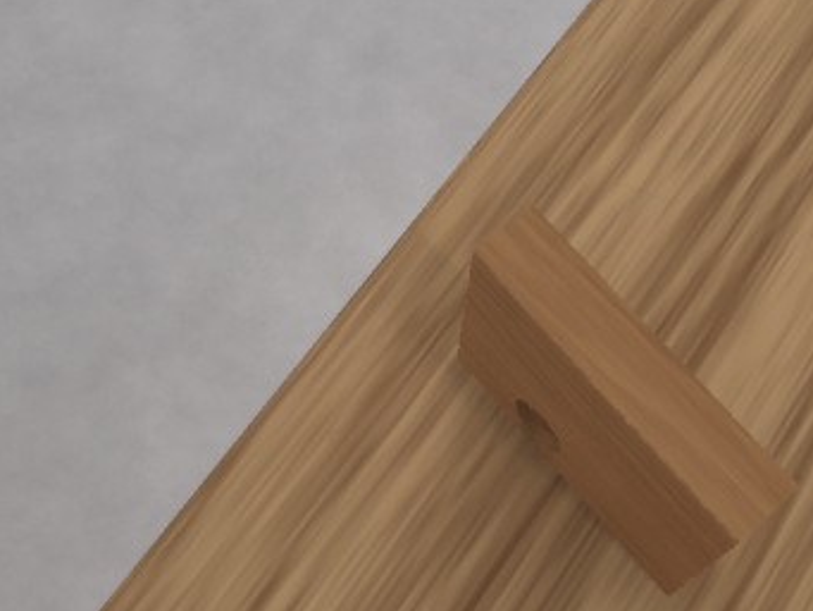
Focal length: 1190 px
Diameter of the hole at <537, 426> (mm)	20
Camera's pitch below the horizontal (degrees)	67
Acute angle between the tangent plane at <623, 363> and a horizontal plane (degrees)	0
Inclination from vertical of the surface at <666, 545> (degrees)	0
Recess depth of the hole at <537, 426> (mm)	4
